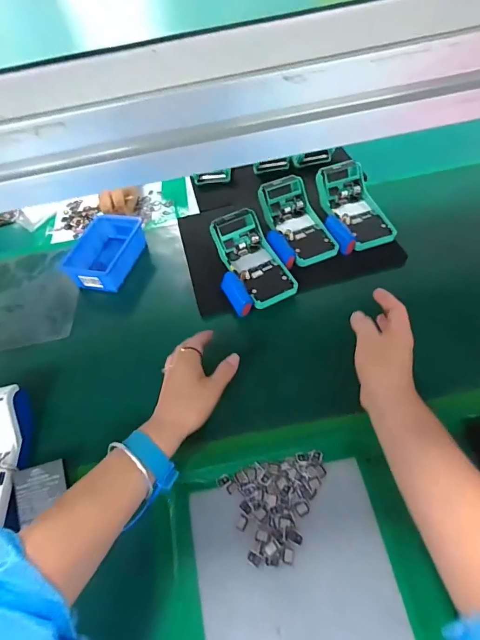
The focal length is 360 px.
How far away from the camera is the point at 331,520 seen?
39.3 cm

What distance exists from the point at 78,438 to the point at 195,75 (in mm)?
497

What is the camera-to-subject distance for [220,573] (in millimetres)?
374

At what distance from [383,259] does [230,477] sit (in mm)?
417

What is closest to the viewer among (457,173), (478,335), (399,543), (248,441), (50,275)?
(399,543)

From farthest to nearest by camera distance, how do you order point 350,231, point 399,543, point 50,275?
point 50,275
point 350,231
point 399,543

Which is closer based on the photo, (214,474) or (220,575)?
(220,575)

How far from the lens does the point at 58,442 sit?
1.648ft

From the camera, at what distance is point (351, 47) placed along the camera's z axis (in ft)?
0.536

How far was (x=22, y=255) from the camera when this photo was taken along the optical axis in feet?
2.379

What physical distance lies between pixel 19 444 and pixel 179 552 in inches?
9.32

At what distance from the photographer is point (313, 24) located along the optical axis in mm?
154

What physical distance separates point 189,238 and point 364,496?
0.500 meters

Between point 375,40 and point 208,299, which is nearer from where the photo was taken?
point 375,40

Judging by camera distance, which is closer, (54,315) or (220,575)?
(220,575)

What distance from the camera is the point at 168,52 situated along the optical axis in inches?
6.01

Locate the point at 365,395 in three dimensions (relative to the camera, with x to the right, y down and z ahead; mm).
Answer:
(129, 77, 373)

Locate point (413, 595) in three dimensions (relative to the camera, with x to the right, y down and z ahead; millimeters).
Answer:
(166, 264, 350)

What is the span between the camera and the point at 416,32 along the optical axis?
0.162m

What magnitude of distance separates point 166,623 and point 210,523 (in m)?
0.098

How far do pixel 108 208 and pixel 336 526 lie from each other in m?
0.676

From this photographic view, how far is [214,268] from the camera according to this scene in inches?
24.75

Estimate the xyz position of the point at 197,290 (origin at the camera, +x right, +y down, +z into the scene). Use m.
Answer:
(-0.070, -0.050, 0.602)
